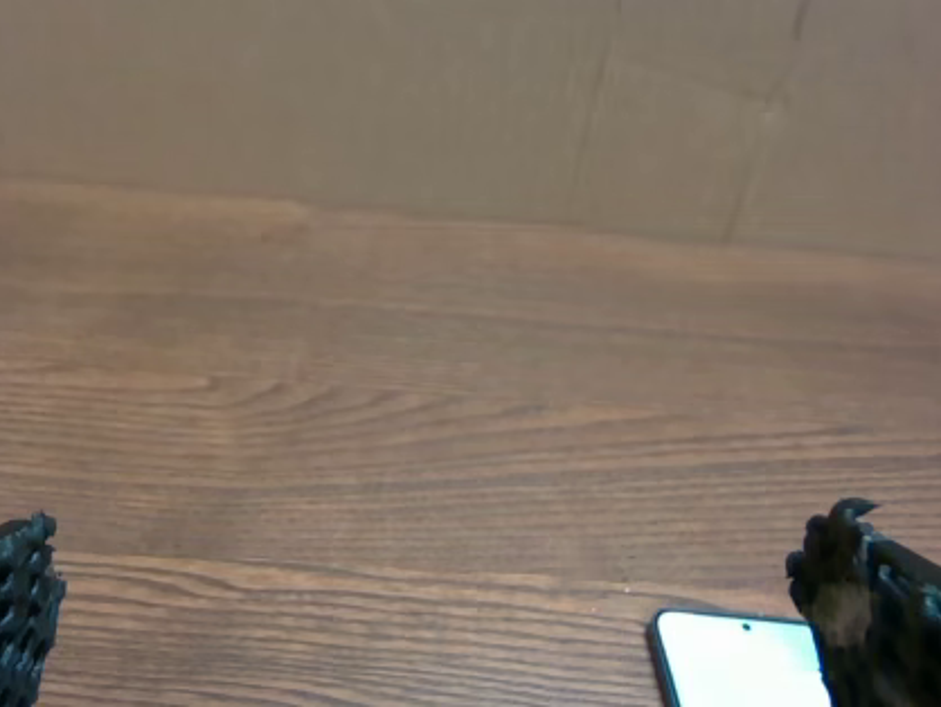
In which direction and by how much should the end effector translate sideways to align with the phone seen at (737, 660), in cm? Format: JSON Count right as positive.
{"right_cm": 12.5}

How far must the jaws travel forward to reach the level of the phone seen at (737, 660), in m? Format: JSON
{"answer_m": 0.117}

